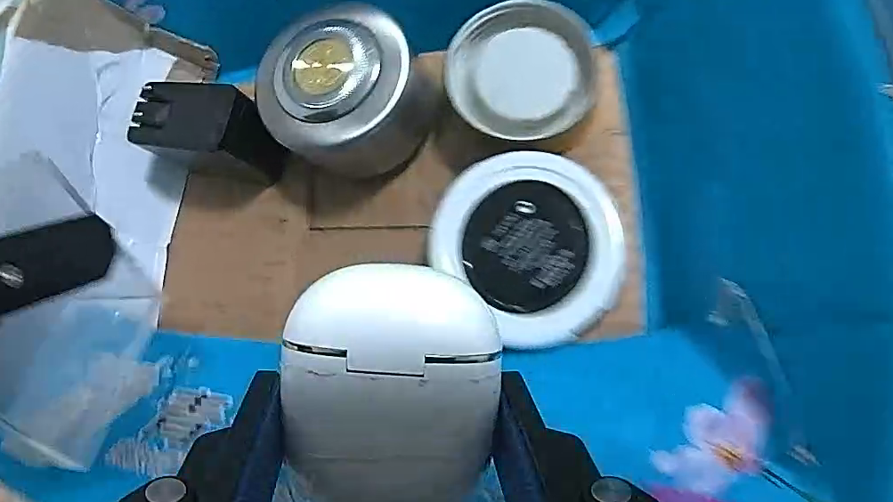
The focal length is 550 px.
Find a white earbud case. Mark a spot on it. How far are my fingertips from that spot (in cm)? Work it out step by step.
Where the fingertips would meet: at (388, 395), depth ≈ 12.9 cm
White earbud case: at (390, 379), depth ≈ 9.9 cm
Forward = object depth - fingertip depth = 9.9 - 12.9 = -3.0 cm
Right of the fingertips ≈ 0.0 cm
Down from the fingertips ≈ -1.2 cm
Straight-line distance = √(forward² + right² + down²) = √((-3.0)² + 0.0² + (-1.2)²) = 3.2 cm
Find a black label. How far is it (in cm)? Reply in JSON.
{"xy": [524, 240], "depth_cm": 19.2}
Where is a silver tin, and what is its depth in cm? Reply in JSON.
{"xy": [337, 85], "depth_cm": 20.5}
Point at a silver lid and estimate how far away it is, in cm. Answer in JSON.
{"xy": [519, 76], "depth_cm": 20.8}
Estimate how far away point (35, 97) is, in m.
0.22
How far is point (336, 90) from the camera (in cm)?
20.5
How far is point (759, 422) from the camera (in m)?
0.13
